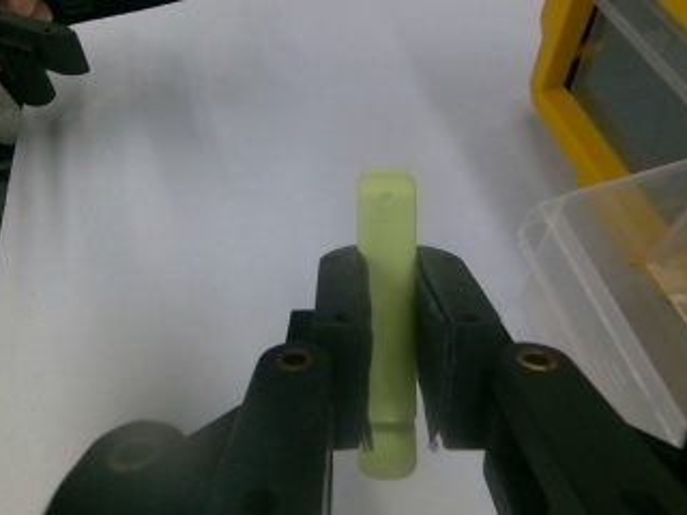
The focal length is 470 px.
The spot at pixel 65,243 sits 0.300 metres from the camera.
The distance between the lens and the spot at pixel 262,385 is 0.062 metres.
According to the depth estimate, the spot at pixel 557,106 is 0.277 metres from the camera.
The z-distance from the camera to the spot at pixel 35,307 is 0.279 metres.
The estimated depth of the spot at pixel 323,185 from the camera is 0.299 metres.
